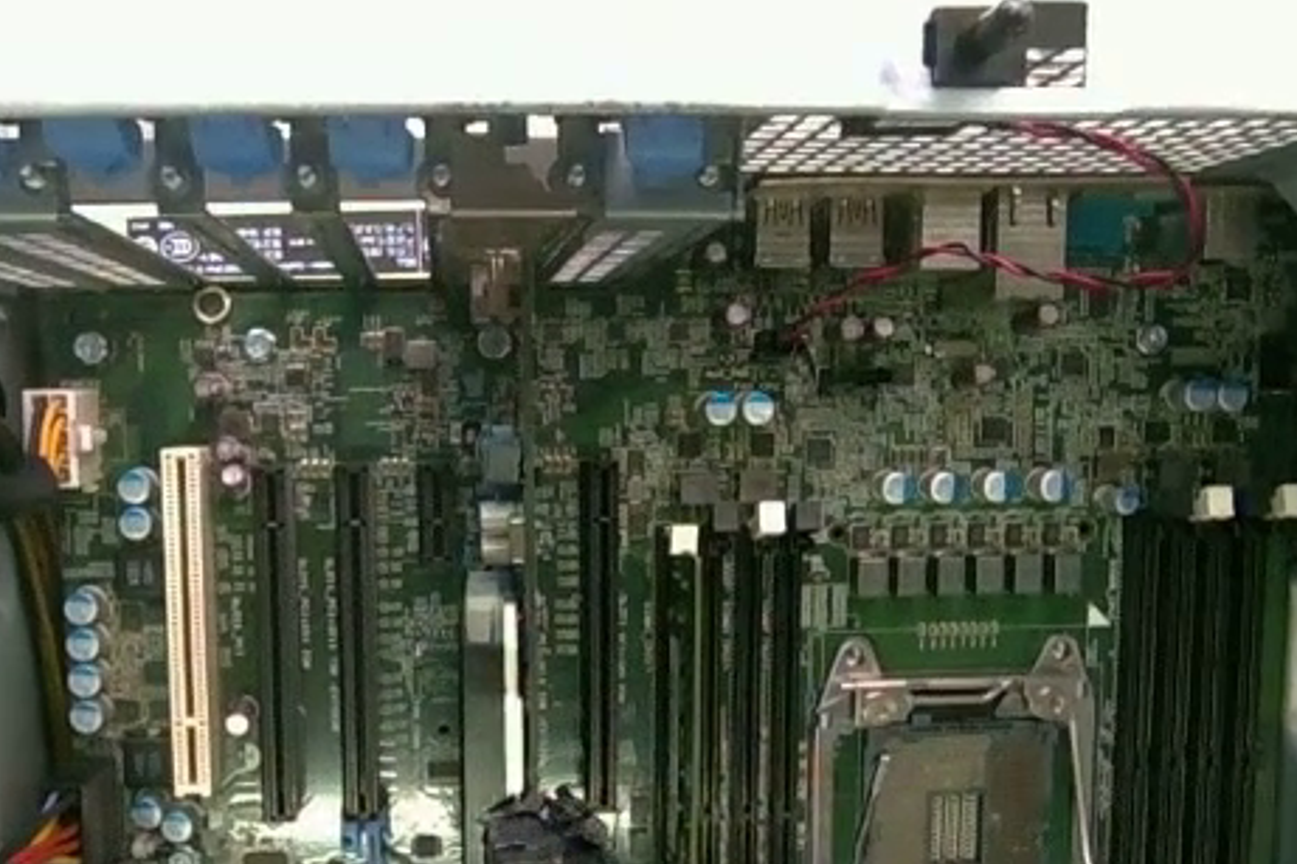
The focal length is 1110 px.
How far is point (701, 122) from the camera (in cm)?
15.4
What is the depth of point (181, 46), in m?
0.125
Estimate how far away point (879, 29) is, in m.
0.128
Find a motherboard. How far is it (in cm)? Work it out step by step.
Position in the image: (690, 550)
Opposite edges: (70, 578), (1271, 589)
Apparent size = √((1271 - 70)² + (589 - 578)²) = 1201 px
True size ≈ 31.2 cm
Distance from the camera = focal length × true size / apparent size = 1110 × 31.2 / 1201 = 28.8 cm
